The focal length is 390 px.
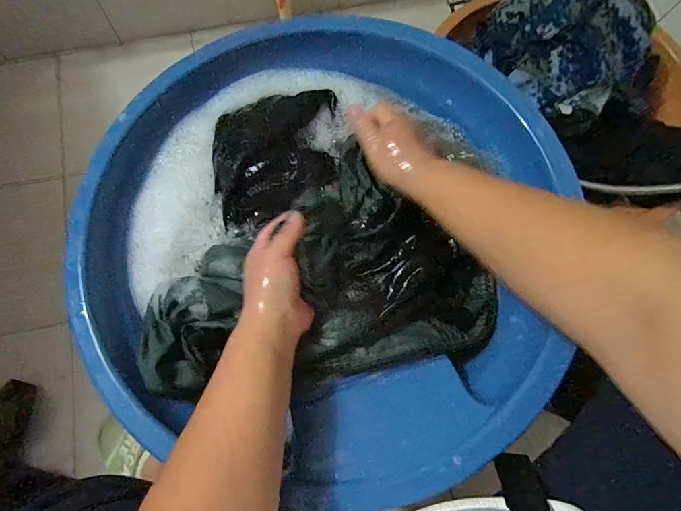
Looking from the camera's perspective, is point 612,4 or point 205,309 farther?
point 612,4

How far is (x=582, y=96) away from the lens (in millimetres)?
621

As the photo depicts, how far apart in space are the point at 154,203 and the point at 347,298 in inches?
9.62

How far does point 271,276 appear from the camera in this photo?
0.335 meters

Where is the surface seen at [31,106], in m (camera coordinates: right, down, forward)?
(-0.679, -0.327, 0.799)

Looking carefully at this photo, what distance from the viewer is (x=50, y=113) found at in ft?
2.715

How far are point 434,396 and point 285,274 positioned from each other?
170 mm

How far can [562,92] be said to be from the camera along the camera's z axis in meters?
0.616

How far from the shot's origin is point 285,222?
373 mm

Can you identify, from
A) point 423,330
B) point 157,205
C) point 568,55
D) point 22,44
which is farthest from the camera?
point 22,44

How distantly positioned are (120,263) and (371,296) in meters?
0.268

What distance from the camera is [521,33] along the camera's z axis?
60.6 cm

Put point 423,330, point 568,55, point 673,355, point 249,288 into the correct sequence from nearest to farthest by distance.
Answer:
point 673,355 → point 249,288 → point 423,330 → point 568,55

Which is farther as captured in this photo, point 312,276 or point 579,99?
point 579,99

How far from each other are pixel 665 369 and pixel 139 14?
3.413ft

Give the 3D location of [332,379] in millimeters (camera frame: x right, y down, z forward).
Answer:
(-9, 112, 360)

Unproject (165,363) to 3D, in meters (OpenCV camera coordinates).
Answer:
(-0.158, 0.098, 0.340)

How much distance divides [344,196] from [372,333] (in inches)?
5.70

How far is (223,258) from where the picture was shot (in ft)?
1.264

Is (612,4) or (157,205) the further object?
(612,4)

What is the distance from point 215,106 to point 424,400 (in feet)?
1.301

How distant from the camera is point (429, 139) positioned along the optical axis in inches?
18.78

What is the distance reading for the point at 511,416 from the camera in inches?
13.54
